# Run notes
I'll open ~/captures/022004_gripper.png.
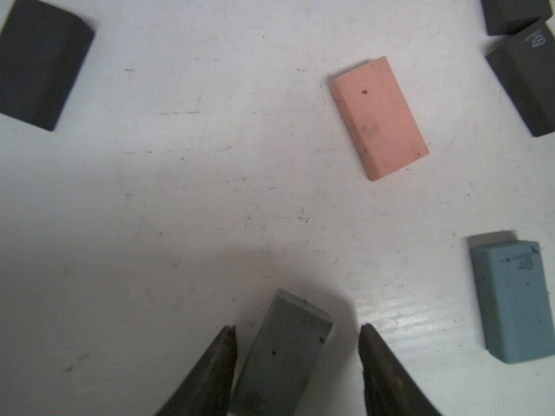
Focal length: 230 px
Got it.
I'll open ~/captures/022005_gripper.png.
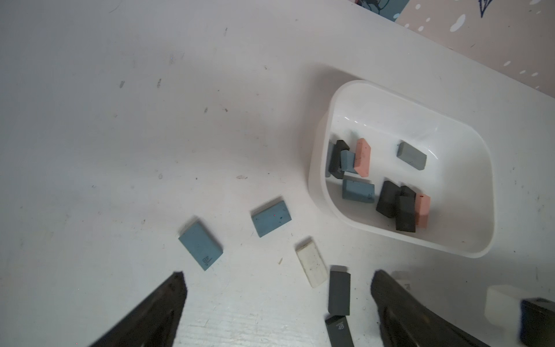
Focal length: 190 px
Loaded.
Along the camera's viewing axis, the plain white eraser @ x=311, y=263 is 234 mm out.
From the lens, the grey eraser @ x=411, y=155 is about 299 mm away.
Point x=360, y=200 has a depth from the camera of 269 mm.
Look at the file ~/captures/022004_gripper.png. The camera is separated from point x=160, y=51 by 105 mm.
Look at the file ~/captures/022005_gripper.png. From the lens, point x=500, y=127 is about 378 mm away.
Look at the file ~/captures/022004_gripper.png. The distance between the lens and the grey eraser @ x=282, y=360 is 88 mm.
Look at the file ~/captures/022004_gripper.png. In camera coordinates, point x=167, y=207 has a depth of 102 mm.
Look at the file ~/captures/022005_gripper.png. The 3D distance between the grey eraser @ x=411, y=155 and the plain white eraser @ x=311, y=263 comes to 218 mm.
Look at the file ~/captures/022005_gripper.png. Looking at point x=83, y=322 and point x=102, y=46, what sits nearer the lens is point x=83, y=322.
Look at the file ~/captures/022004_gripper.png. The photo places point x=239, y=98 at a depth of 103 mm.
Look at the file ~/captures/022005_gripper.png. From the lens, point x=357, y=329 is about 241 mm away.
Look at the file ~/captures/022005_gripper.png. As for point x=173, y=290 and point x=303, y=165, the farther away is point x=303, y=165.
